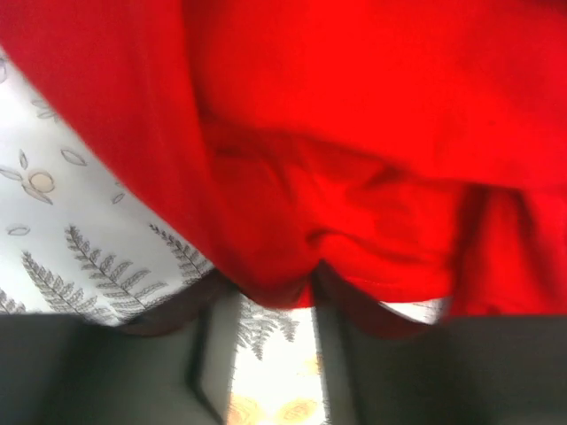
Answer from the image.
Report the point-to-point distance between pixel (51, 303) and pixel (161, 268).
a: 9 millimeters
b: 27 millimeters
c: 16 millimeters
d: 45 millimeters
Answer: d
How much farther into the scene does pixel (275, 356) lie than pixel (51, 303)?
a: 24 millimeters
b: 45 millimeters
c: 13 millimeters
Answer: b
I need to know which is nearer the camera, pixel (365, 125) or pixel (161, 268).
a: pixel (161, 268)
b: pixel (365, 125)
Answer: b
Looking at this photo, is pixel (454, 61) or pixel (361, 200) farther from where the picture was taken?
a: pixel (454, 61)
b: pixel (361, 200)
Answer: b
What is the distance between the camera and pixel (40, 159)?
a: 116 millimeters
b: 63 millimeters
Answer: a
